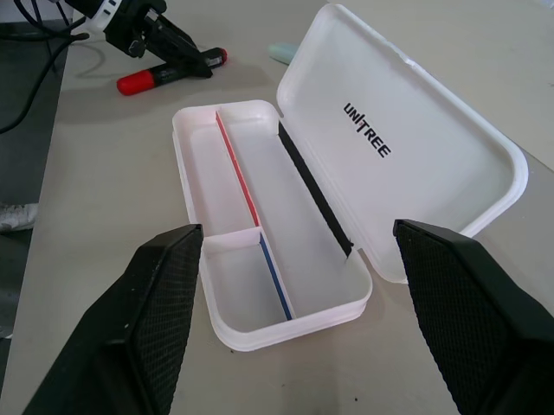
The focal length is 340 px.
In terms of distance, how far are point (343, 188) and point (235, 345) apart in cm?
11.9

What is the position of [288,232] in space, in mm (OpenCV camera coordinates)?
(10, 16, 225)

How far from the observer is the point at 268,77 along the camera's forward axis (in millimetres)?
367

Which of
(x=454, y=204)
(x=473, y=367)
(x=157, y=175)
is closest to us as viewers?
(x=473, y=367)

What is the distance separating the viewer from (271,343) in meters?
0.172

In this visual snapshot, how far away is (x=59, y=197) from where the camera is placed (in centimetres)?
23.3

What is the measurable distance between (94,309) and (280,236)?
165mm

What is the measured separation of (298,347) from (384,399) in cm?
4.6

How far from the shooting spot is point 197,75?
35.3 cm

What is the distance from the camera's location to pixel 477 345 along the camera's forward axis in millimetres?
64

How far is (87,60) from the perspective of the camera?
0.369m

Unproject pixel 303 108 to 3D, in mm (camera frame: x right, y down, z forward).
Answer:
(24, -79, 270)

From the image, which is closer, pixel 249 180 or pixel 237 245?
pixel 237 245

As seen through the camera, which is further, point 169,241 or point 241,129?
point 241,129

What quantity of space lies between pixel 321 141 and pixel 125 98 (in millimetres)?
199

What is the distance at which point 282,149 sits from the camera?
28.2cm

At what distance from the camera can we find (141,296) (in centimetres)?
6.3

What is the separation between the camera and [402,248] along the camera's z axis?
0.099 m

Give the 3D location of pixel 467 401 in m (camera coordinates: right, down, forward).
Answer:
(0.038, 0.038, 0.067)

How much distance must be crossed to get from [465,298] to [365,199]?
14.6 centimetres

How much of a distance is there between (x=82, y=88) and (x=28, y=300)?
0.755 feet

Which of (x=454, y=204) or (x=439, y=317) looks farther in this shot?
(x=454, y=204)

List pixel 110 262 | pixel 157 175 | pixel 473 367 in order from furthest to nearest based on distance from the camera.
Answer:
pixel 157 175 → pixel 110 262 → pixel 473 367
